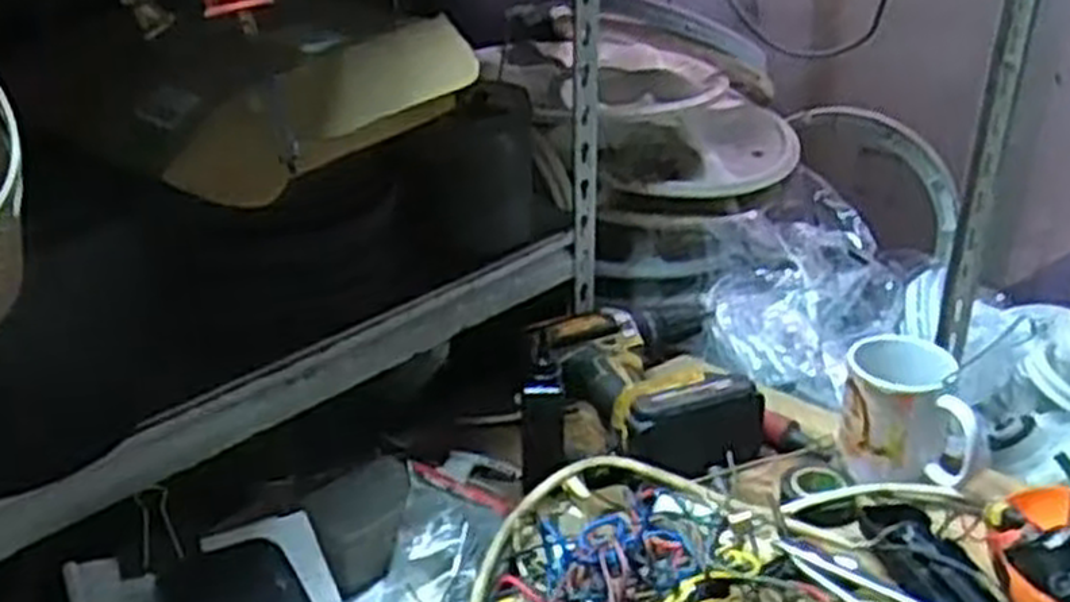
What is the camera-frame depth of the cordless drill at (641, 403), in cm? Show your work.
Edge pixels: (520, 397), (764, 397)
Real size across the line of sight ~ 21.1 cm
Size in the image = 764 - 520 = 244 px
Focal length ~ 1040 px
Depth = focal length * real size / size in the image = 1040 * 21.1 / 244 = 89.9 cm
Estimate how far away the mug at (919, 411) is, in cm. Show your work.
Edge pixels: (904, 335), (904, 483)
Real size across the line of sight ~ 11.6 cm
Size in the image = 483 - 335 = 148 px
Depth = focal length * real size / size in the image = 1040 * 11.6 / 148 = 81.5 cm
